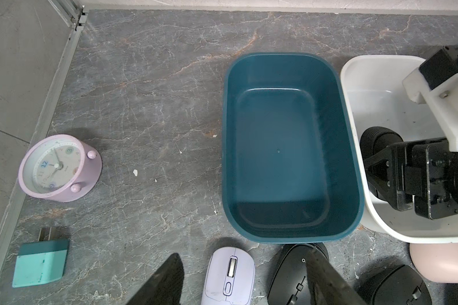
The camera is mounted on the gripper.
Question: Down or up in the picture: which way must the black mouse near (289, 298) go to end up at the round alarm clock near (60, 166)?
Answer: up

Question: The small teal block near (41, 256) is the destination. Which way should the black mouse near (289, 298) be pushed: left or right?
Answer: left

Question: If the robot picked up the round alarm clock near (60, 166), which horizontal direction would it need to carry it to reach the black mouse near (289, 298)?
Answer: right

